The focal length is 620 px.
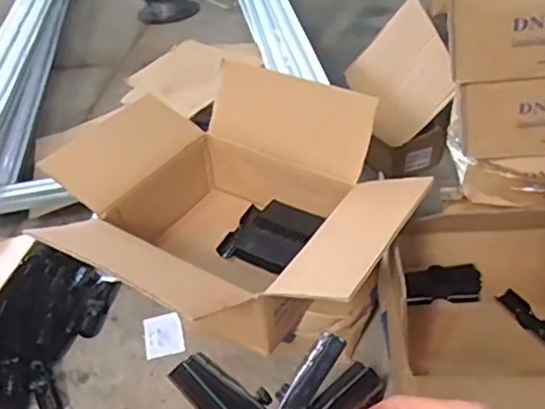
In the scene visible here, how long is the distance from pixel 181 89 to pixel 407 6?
0.59 m

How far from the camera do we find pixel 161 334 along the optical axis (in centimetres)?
108.7

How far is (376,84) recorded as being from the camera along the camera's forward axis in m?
1.48

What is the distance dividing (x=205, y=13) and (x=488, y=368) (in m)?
1.71

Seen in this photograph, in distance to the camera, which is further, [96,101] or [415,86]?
[96,101]

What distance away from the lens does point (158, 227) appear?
1097mm

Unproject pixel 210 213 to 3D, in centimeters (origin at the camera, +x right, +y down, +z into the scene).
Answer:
(-11.3, 1.7, 112.4)

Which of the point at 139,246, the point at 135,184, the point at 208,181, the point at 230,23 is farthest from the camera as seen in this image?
the point at 230,23

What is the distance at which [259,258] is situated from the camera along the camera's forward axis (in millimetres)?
1012

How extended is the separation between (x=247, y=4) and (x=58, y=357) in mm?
1205

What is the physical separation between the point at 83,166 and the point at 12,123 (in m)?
0.61

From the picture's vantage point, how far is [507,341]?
0.96 metres

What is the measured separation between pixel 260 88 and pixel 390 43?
1.713 feet

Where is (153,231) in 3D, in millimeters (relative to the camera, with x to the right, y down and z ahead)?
(-211, 47, 1092)

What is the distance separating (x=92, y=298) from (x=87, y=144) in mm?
314

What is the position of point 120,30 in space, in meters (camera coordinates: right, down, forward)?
(-0.552, -0.630, 2.233)

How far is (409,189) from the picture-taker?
0.87m

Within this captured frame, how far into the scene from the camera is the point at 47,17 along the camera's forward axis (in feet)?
6.61

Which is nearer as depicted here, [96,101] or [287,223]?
[287,223]

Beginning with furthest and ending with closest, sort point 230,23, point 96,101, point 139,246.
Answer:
point 230,23
point 96,101
point 139,246

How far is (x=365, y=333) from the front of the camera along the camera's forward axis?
100.6 cm

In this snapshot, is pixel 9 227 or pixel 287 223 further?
pixel 9 227

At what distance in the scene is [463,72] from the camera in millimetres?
877
